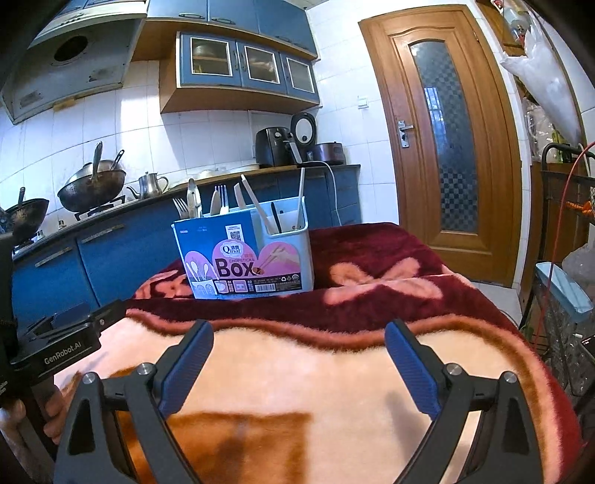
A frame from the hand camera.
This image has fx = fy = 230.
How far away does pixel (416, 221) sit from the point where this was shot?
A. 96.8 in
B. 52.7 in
B. 52.7 in
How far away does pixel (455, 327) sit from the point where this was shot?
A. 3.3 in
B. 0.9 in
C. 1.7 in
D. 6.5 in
D. 6.5 in
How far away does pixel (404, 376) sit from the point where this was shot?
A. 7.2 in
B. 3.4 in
B. 3.4 in
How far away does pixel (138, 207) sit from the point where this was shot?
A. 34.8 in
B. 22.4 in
B. 22.4 in
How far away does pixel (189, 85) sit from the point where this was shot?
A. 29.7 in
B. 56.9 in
A. 29.7 in
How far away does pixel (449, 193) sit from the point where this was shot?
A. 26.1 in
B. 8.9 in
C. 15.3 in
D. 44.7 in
D. 44.7 in
